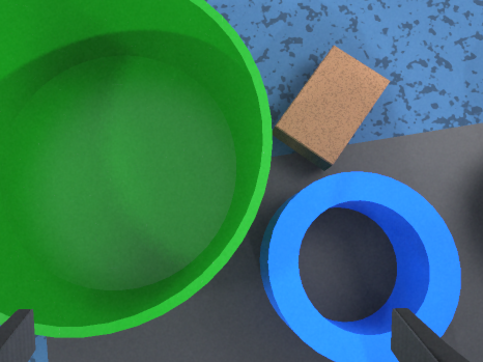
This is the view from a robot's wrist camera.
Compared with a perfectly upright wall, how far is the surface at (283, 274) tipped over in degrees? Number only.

90

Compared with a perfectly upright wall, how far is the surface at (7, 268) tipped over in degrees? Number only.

6

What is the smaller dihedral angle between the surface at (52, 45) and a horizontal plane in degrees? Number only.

84

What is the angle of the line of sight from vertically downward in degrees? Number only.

9

